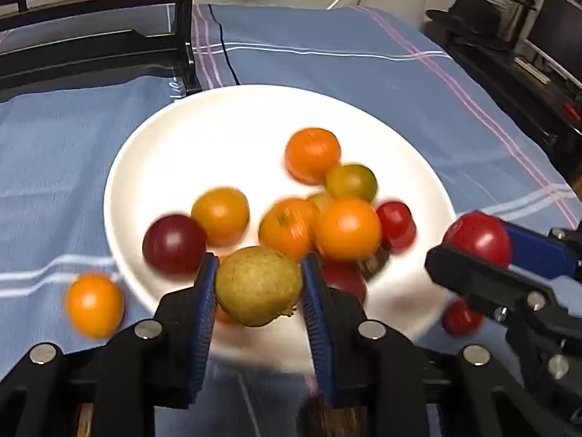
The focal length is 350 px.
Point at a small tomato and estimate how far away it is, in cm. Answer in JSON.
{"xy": [460, 317], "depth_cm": 19.4}
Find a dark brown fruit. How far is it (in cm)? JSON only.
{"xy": [332, 427], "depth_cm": 14.4}
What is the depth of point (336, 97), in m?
0.397
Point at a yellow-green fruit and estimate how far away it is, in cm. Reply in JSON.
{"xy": [259, 286], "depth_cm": 10.2}
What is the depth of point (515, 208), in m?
0.298
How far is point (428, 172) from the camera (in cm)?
27.5
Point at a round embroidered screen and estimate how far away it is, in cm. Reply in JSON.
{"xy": [36, 54], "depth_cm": 30.1}
